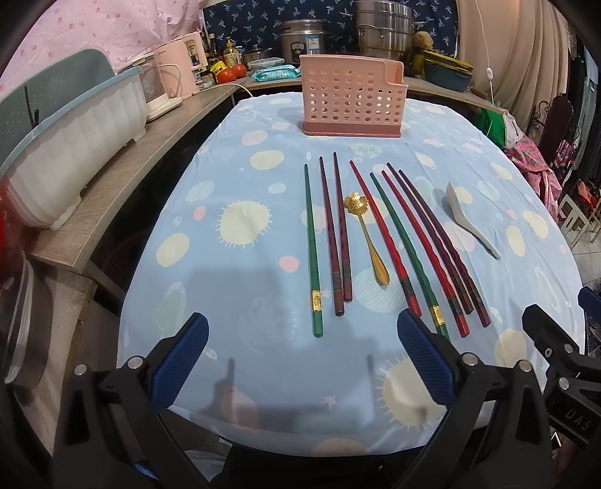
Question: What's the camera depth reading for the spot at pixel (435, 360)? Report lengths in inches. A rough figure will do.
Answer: About 3 inches

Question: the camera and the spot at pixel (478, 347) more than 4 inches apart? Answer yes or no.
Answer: Yes

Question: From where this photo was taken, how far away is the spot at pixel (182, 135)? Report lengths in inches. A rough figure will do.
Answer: About 16 inches

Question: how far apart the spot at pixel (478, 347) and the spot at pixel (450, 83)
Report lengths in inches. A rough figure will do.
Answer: About 40 inches

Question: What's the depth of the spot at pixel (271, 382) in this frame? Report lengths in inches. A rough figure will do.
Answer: About 6 inches

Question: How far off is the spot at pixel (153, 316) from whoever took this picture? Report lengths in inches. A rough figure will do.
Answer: About 8 inches

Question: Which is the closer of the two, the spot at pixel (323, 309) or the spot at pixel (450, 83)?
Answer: The spot at pixel (323, 309)

